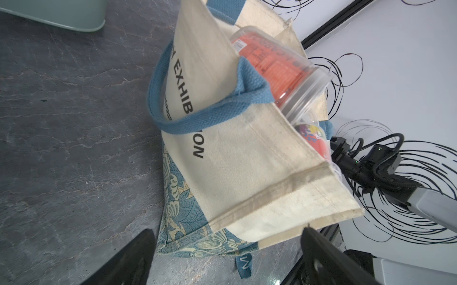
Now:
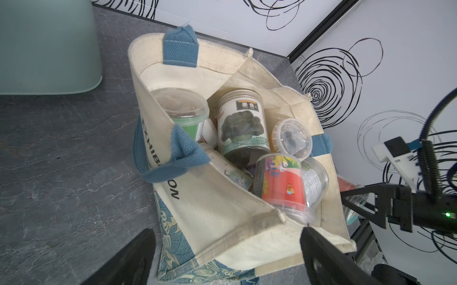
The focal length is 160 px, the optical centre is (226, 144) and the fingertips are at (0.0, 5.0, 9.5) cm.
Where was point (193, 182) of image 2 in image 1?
[233, 133]
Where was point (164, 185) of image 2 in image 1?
[182, 144]
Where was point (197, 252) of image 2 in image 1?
[212, 219]
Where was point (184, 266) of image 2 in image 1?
[193, 235]
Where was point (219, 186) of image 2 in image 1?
[268, 136]
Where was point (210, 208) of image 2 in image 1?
[242, 166]
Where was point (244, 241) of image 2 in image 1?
[277, 199]
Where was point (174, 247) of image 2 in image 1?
[182, 215]
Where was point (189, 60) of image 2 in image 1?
[231, 14]
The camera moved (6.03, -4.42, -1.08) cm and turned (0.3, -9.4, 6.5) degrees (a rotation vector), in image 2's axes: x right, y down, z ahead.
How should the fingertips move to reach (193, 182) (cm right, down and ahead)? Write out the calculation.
Same point in image 1: (233, 133)
Lens distortion: small
With the camera's turn undone = (233, 133) rotated by (-0.3, 9.4, -6.5) degrees = (258, 131)
Parallax in x = 258 - 193 = 65 px
Pixels from centre = 258 - 226 = 32 px
Depth = (focal length · move right - pixels from centre · move ahead) / parallax = (160 · 6.03 - 32 · (-1.08)) / 65 = (964.8 - (-34.56)) / 65 = 999.36 / 65 = 15.4 cm
Right of the camera ≈ -3.2 cm
Down from the camera ≈ 3.4 cm
From the fingertips = (right, down, depth) - fingertips = (-3.2, 3.4, 15.4) - (0.0, 5.0, 9.5) = (-3.2, -1.6, 5.9) cm
Between the fingers? no
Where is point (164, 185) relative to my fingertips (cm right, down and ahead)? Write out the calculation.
Same point in image 1: (182, 144)
Lens distortion: small
With the camera's turn undone = (182, 144) rotated by (-0.3, 9.4, -6.5) degrees = (210, 148)
Parallax in x = 210 - 164 = 46 px
Pixels from centre = 210 - 226 = -16 px
Depth = (focal length · move right - pixels from centre · move ahead) / parallax = (160 · 6.03 - (-16) · (-1.08)) / 46 = (964.8 - 17.28) / 46 = 947.52 / 46 = 20.6 cm
Right of the camera ≈ -8.0 cm
Down from the camera ≈ 4.9 cm
From the fingertips = (right, down, depth) - fingertips = (-8.0, 4.9, 20.6) - (0.0, 5.0, 9.5) = (-8.0, -0.1, 11.1) cm
Between the fingers? no
